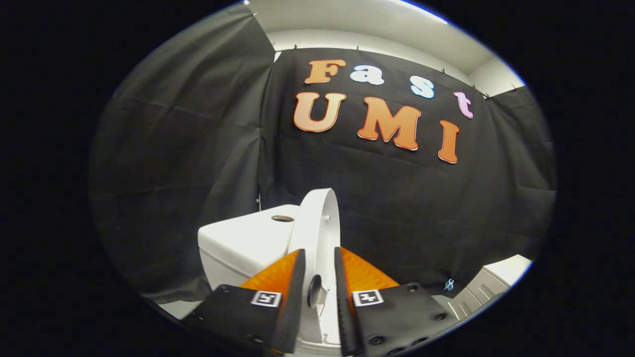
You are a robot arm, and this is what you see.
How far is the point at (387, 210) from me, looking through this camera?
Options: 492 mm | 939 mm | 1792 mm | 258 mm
939 mm
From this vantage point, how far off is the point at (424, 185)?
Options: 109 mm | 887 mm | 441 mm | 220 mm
887 mm
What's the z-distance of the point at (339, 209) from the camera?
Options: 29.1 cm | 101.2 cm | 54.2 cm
101.2 cm
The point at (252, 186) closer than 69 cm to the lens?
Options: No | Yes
No
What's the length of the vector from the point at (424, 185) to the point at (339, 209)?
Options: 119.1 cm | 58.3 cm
58.3 cm
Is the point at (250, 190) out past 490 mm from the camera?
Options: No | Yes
Yes
